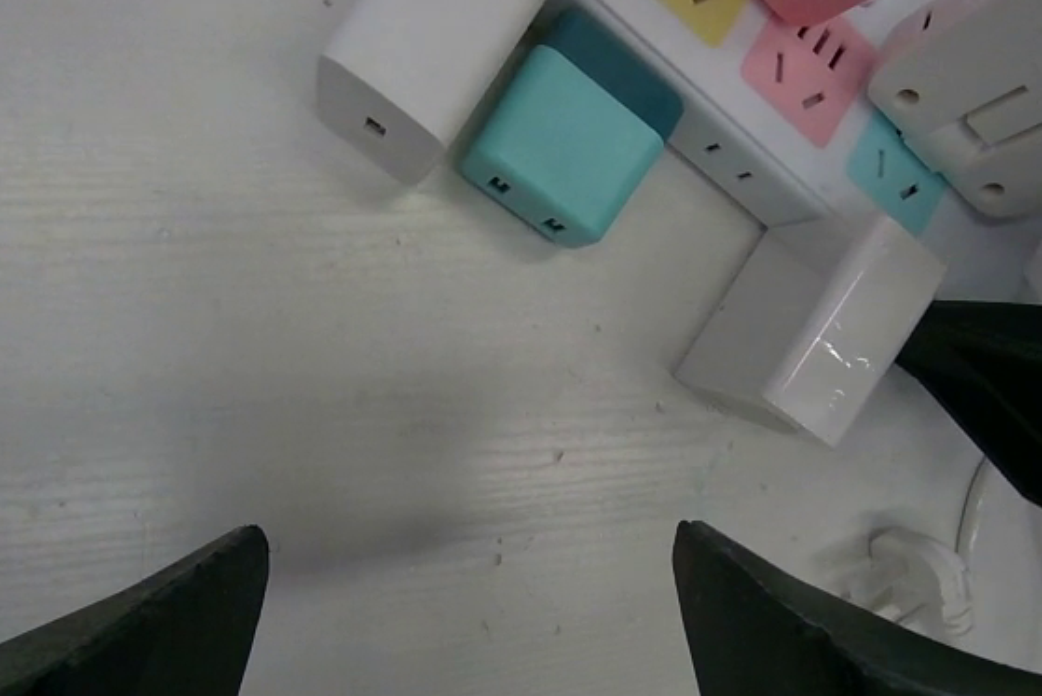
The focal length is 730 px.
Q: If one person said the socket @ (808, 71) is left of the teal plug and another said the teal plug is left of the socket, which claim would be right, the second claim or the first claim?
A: the second claim
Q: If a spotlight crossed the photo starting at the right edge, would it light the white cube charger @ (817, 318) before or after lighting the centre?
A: before
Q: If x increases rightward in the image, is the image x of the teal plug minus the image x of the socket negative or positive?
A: negative
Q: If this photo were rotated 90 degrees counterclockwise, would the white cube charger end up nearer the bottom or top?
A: top
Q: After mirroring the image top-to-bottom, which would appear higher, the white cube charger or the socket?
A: the white cube charger
